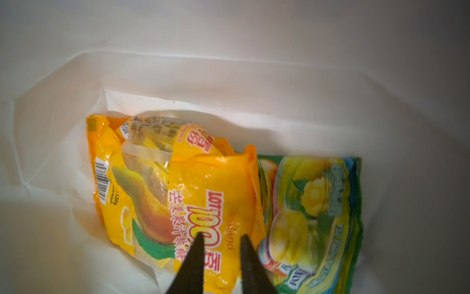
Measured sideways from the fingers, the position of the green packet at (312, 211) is 0.068 metres to the right.
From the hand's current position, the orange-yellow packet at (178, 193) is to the left.
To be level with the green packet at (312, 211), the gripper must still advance 0.034 metres.
